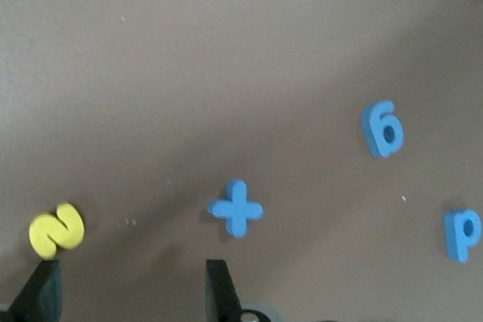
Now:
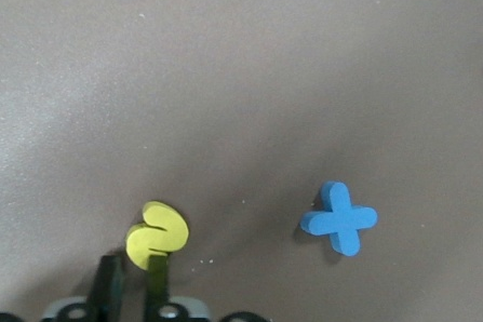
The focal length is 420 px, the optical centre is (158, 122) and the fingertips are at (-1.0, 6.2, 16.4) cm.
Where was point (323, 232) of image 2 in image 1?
[222, 216]
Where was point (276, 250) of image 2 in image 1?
[185, 224]
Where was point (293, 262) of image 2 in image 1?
[196, 235]
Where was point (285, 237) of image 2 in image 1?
[194, 215]
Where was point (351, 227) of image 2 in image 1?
[243, 216]
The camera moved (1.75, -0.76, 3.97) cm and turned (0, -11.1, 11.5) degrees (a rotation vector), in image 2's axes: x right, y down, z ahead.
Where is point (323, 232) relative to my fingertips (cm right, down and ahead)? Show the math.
Match in image 1: (222, 216)
Lens distortion: small
Corrected for the turn = (222, 216) rotated by (0, 11.1, -11.5) degrees = (327, 197)
Disparity in y = 197 - 232 = -35 px
Pixels from centre = 197 - 122 = 75 px
Depth = (focal length × move down - pixels from centre × move ahead) / disparity = (420 × (-0.76) - 75 × 3.97) / (-35) = (-319.2 - 297.75) / (-35) = -616.95 / (-35) = 17.6 cm
Right of the camera = (x - centre x) × depth / focal length = (323 - 158) × 17.6 / 420 = 6.9 cm
Down from the camera = (y - centre y) × depth / focal length = (232 - 122) × 17.6 / 420 = 4.6 cm
From the fingertips = (right, down, depth) - fingertips = (6.9, 4.6, 17.6) - (-1.0, 6.2, 16.4) = (7.9, -1.6, 1.2) cm
Between the fingers? no
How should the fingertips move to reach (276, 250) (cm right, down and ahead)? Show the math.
Match in image 1: (185, 224)
Lens distortion: small
Corrected for the turn = (185, 224) rotated by (0, 11.1, -11.5) degrees = (289, 212)
Disparity in y = 212 - 250 = -38 px
Pixels from centre = 212 - 122 = 90 px
Depth = (focal length × move down - pixels from centre × move ahead) / disparity = (420 × (-0.76) - 90 × 3.97) / (-38) = (-319.2 - 357.3) / (-38) = -676.5 / (-38) = 17.8 cm
Right of the camera = (x - centre x) × depth / focal length = (276 - 158) × 17.8 / 420 = 5.0 cm
Down from the camera = (y - centre y) × depth / focal length = (250 - 122) × 17.8 / 420 = 5.4 cm
From the fingertips = (right, down, depth) - fingertips = (5.0, 5.4, 17.8) - (-1.0, 6.2, 16.4) = (6.0, -0.8, 1.4) cm
Between the fingers? no
